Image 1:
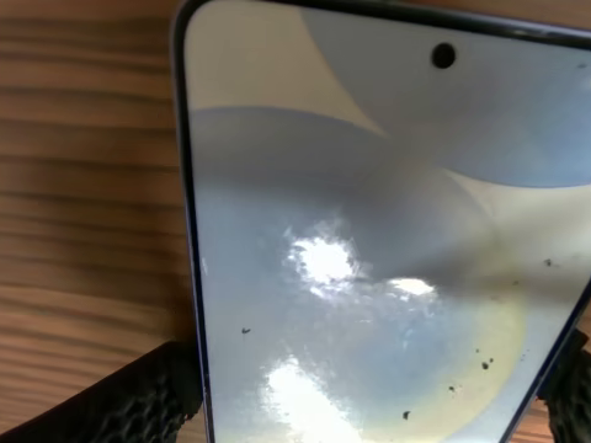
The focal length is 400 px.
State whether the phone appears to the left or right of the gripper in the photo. right
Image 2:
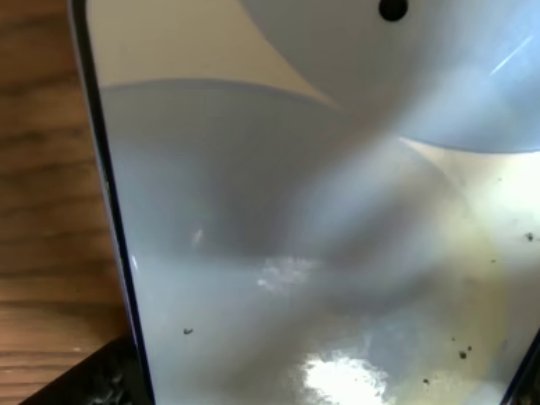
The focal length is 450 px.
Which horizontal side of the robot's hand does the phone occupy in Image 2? right
